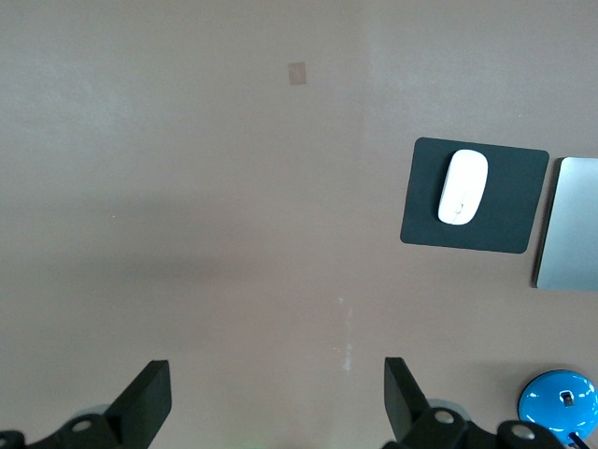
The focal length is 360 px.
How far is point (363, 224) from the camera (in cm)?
56.0
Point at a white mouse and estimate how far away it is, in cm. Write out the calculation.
Location: (463, 187)
Edges: (455, 223), (473, 151)
Apparent size = √((473 − 455)² + (223 − 151)²) = 74 px
Real size ≈ 10.9 cm
Depth = focal length × real size ÷ apparent size = 360 × 10.9 ÷ 74 = 53.0 cm
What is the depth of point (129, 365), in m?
0.608
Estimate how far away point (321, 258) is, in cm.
57.1
